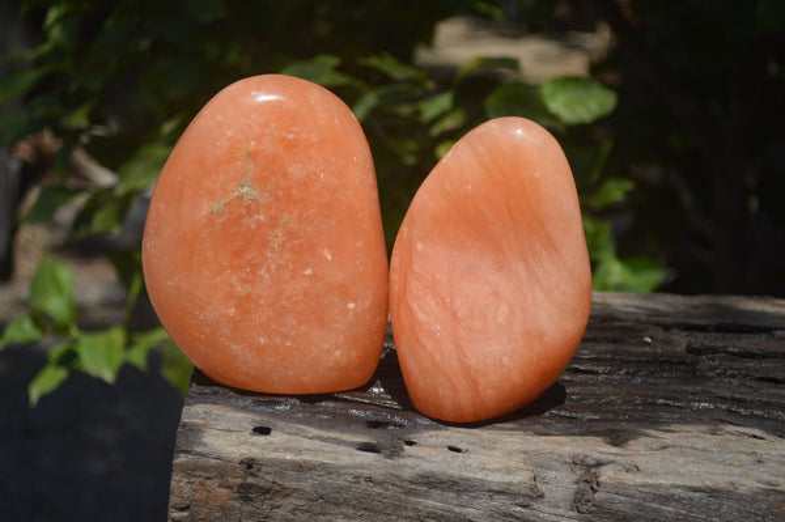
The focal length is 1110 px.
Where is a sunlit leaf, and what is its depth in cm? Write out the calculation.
Location: (577, 100)
Opposite edges: (542, 94), (615, 105)
Size in pixels = √((615 - 542)² + (105 - 94)²) = 74 px
Physical size ≈ 4.5 cm
Distance = focal length × physical size / size in pixels = 1110 × 4.5 / 74 = 67.5 cm
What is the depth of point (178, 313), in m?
0.546
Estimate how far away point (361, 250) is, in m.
0.543
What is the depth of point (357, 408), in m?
0.555
